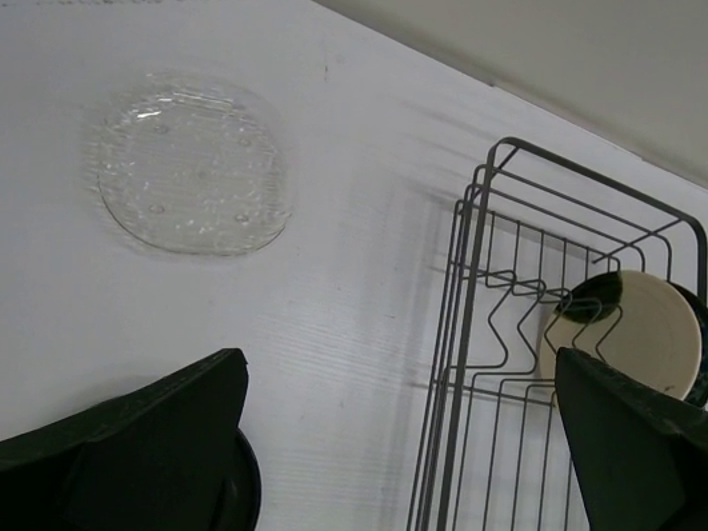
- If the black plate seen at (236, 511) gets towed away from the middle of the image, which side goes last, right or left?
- right
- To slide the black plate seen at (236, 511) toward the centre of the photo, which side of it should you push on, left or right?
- left
